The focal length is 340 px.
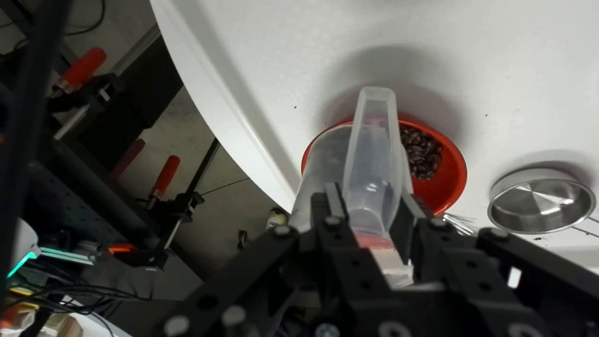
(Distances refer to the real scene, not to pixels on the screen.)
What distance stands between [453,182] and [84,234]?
485 millimetres

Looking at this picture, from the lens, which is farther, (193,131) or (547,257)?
(193,131)

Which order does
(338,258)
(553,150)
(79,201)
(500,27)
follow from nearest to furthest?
(338,258) → (500,27) → (553,150) → (79,201)

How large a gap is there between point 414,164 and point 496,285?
1.019 feet

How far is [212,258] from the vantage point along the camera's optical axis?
2473 mm

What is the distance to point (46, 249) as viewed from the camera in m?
0.50

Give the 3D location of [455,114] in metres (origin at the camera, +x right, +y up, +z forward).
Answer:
(0.156, 0.055, 0.344)

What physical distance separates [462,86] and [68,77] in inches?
17.69

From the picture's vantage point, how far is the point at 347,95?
1.165 feet

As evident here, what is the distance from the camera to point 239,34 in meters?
0.33

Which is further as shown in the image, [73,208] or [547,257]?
[73,208]

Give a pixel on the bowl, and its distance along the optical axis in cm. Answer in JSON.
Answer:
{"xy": [451, 182], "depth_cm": 35.6}

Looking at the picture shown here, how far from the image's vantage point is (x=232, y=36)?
0.33 metres

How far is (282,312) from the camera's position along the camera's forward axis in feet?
0.38

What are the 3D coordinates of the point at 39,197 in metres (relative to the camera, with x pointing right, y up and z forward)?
(-0.322, -0.035, 0.424)

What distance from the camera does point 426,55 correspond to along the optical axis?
0.31m

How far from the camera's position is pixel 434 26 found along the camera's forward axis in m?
0.29

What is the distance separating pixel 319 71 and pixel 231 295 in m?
0.29
